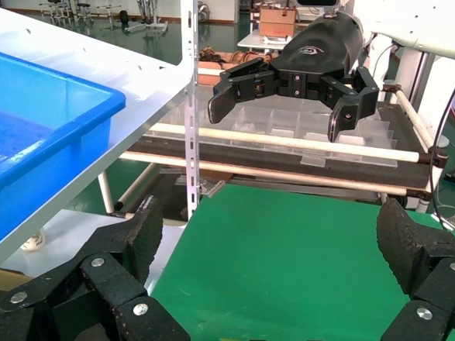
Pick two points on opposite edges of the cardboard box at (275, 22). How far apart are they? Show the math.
Actual size ≈ 30.6 cm
Edge pixels: (260, 22), (295, 23)
Size in the image = √((295 − 260)² + (23 − 22)²) = 35 px
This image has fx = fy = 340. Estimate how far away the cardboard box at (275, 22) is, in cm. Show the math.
Distance = focal length × actual size ÷ size in the image = 340 × 30.6 ÷ 35 = 297.3 cm
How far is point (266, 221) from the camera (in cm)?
73.7
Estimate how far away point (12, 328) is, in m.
0.082
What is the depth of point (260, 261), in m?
0.633
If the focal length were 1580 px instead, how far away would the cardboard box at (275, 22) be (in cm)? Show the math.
Distance = focal length × actual size ÷ size in the image = 1580 × 30.6 ÷ 35 = 1381.4 cm
